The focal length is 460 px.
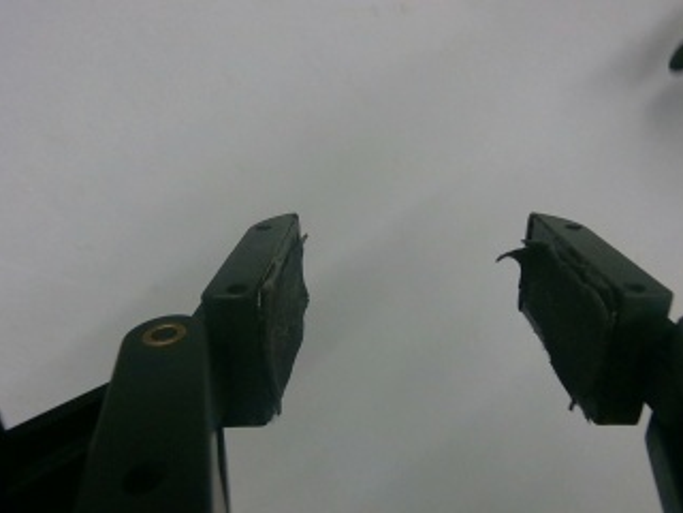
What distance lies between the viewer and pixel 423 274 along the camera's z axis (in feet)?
0.653

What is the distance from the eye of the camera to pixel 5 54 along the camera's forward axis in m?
0.251

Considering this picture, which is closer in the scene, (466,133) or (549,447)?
(549,447)

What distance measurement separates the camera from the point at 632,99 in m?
0.216

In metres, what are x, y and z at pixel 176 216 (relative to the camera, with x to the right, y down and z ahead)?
(-0.074, -0.018, 0.216)

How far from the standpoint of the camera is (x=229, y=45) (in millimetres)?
243

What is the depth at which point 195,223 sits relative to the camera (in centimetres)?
21.5

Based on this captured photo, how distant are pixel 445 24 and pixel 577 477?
0.721 ft

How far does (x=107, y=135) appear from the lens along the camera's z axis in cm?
23.2

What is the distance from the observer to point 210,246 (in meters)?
0.211

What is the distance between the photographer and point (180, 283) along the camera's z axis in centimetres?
20.6

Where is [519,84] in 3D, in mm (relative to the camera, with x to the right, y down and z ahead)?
(89, -86, 223)

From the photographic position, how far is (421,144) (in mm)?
218

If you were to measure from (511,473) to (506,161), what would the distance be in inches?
5.29

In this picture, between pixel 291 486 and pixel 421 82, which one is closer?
pixel 291 486

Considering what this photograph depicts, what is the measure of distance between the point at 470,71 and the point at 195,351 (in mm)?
208

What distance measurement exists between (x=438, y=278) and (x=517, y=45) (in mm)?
131

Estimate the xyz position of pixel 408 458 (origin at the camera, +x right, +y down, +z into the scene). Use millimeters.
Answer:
(26, 78, 177)

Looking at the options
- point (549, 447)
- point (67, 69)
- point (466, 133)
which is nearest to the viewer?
point (549, 447)

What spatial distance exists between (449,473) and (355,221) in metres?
0.110

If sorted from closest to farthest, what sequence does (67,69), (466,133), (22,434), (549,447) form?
(22,434)
(549,447)
(466,133)
(67,69)
